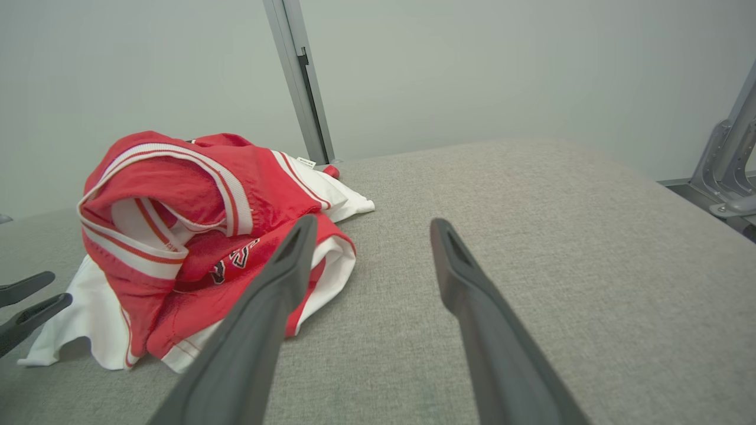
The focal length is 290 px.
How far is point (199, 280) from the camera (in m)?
0.20
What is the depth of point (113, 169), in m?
0.17
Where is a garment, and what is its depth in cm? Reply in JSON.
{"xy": [192, 205], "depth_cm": 17.8}
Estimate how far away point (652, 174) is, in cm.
73.7
